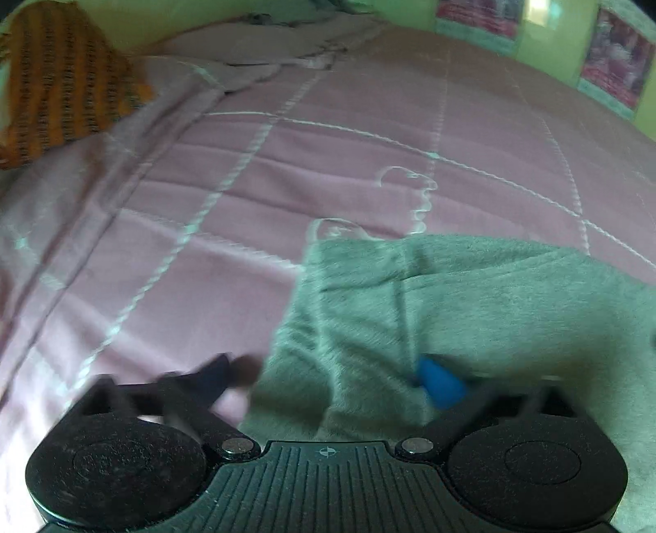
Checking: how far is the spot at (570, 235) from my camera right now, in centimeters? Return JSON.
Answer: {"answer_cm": 17.4}
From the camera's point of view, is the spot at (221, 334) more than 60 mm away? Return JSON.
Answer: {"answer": true}
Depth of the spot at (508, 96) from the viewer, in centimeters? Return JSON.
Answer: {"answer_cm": 32.5}
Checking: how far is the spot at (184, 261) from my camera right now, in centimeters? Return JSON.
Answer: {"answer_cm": 16.5}
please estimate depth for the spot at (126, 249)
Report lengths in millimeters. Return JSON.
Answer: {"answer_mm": 171}
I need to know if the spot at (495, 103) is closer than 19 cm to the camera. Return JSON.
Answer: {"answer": false}
